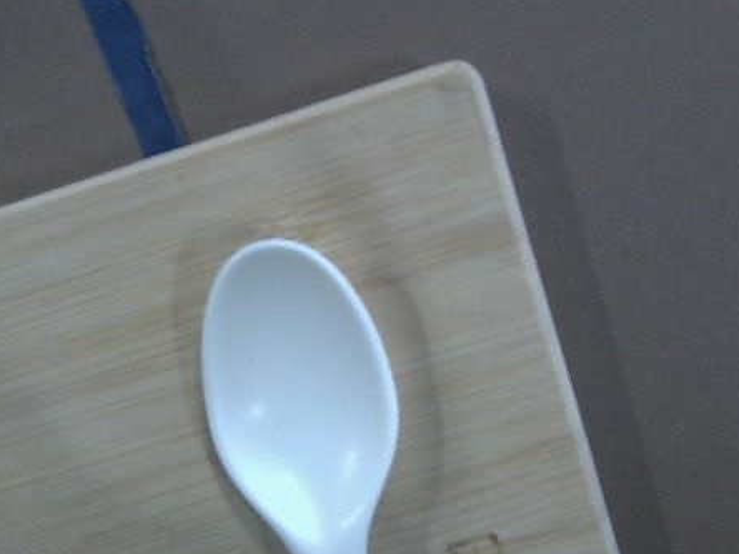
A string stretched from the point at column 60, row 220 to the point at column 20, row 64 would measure 0.036 meters.
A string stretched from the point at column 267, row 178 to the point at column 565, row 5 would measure 0.068 meters.
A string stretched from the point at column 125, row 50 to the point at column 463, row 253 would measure 0.077 meters.
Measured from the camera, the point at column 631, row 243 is 0.159 meters away.
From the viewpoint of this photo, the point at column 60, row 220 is 0.139 meters away.
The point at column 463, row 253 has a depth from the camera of 0.142 meters.
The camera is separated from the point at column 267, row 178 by 0.140 meters.
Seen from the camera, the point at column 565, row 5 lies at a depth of 0.155 meters.
